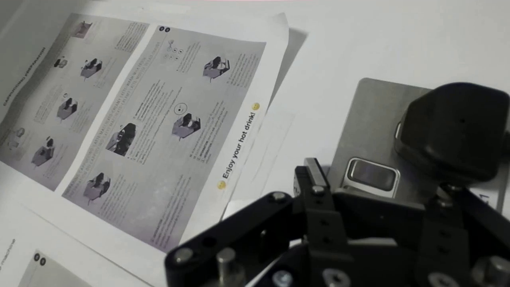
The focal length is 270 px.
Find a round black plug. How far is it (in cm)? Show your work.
Pixel: (464, 138)
Endpoints: (440, 180), (464, 82)
Apparent span = √((464 - 440)² + (180 - 82)²) = 101 px
Real span ≈ 5.3 cm
Distance = focal length × real span / apparent span = 270 × 5.3 / 101 = 14.2 cm
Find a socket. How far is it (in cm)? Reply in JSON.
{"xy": [391, 120], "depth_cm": 17.5}
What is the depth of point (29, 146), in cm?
25.6
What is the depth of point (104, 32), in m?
0.285
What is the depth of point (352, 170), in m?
0.170
